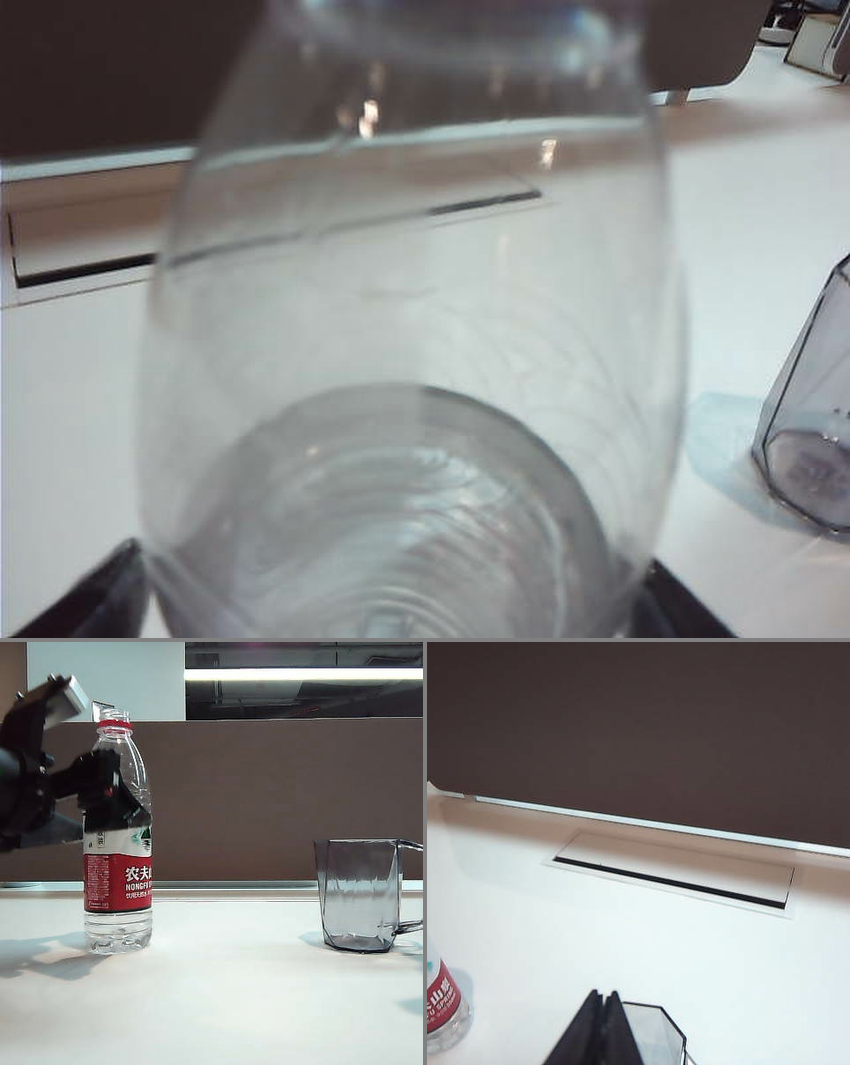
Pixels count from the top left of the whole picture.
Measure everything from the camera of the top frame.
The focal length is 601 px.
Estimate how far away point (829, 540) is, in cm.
25.2
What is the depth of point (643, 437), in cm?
28.5
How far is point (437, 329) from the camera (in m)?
0.31
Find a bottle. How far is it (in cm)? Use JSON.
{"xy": [413, 332], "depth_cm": 30.1}
